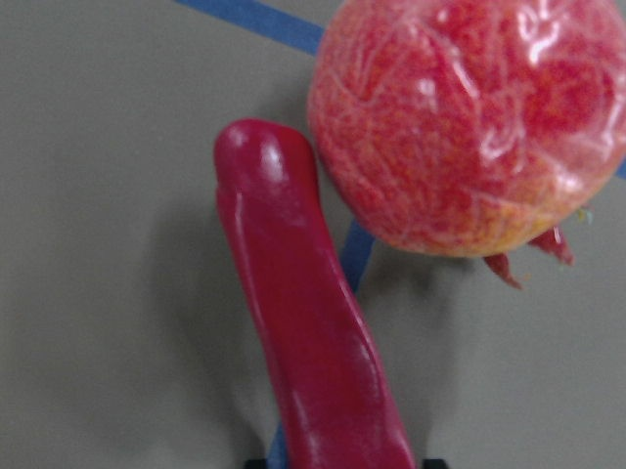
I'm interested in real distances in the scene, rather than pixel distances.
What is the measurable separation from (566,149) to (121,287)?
13.1cm

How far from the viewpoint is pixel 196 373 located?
0.150 meters

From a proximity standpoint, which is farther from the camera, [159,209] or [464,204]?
[159,209]

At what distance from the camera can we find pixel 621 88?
87 mm

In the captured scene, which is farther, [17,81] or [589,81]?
[17,81]

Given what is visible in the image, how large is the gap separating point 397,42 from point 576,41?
0.109 ft

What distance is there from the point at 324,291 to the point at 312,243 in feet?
0.041

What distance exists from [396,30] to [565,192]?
48 millimetres

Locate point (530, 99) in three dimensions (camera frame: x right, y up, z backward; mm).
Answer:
(41, 26, -86)

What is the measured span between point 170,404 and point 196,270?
45 mm

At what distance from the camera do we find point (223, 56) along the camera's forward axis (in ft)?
0.491

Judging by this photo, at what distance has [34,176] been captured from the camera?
14.4 cm

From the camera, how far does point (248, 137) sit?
0.107 m

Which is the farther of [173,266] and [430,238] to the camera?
[173,266]

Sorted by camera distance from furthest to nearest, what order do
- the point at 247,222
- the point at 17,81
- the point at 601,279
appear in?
the point at 601,279
the point at 17,81
the point at 247,222

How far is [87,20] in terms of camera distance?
0.477 ft

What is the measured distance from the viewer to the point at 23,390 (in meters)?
0.145

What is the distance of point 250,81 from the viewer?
150mm

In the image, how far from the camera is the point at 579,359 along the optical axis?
163 mm

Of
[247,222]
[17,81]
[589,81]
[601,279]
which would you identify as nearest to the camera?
[589,81]

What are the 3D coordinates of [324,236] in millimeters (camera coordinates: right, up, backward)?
(3, 0, -112)

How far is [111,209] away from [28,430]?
0.249ft

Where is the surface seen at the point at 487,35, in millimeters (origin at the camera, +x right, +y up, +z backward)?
(33, 38, -85)
